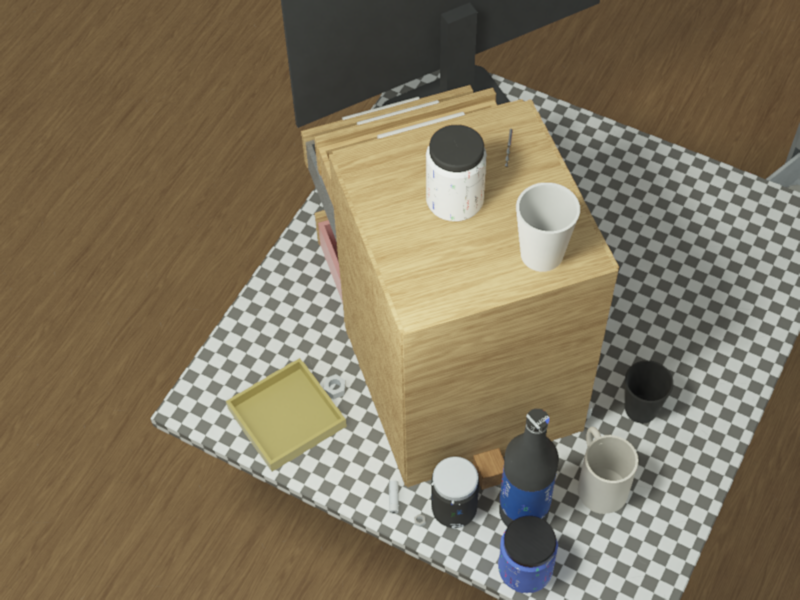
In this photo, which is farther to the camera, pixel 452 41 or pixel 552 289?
pixel 452 41

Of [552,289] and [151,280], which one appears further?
[151,280]

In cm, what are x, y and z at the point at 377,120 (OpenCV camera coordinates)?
(-3.4, -26.8, 202.7)

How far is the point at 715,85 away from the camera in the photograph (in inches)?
143.18

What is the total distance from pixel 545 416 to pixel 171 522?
1.394m

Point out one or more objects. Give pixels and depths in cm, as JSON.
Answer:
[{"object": "cube", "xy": [489, 468], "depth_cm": 206.3}, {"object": "mug", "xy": [609, 466], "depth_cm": 209.2}]

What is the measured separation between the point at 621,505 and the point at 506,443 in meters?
0.197

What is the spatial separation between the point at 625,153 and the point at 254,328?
2.429 feet

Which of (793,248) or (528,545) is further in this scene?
(793,248)

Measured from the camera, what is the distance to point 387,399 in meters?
2.003

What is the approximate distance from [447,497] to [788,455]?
1344 millimetres

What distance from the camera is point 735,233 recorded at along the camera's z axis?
7.683 feet

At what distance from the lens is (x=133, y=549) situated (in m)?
2.946

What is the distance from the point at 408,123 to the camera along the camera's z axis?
80.39 inches

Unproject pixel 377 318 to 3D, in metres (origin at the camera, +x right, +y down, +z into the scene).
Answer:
(-0.031, 0.025, 1.867)

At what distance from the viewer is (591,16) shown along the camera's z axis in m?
3.780

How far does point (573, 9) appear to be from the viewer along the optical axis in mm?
2418

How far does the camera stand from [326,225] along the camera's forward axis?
2277mm
